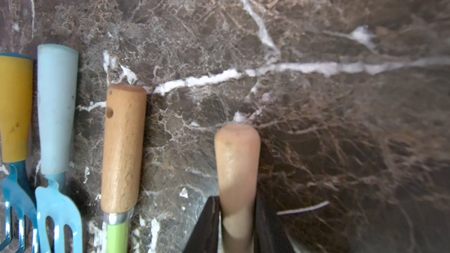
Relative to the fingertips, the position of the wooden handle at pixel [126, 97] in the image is higher.
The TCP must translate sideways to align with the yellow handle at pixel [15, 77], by 22 centimeters to the left.
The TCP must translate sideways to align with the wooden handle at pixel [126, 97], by 7 centimeters to the left.
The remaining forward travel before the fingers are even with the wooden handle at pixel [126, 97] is 4 centimeters.
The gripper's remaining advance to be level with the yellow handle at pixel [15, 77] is 11 centimeters.
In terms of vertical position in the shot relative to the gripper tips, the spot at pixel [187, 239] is further down.
